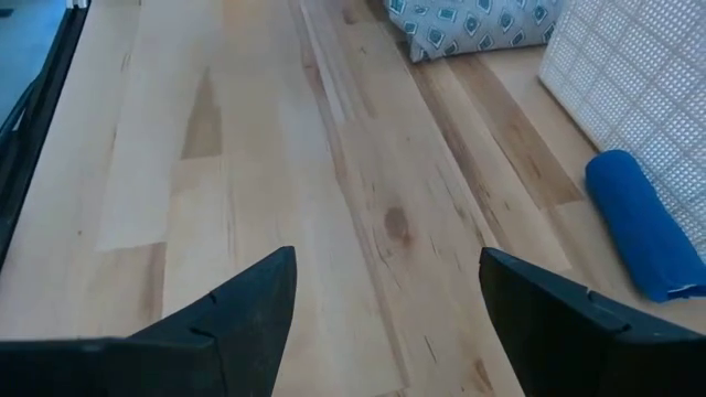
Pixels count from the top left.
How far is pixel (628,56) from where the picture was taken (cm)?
It's 26.5 cm away.
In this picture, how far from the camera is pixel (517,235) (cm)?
The depth is 25.4 cm.
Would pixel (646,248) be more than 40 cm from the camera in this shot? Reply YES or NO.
NO
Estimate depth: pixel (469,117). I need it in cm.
Around 32.2 cm.
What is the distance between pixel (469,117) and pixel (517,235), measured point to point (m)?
Looks like 0.122 m.
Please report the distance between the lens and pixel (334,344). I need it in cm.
The camera is 20.4 cm from pixel (334,344).
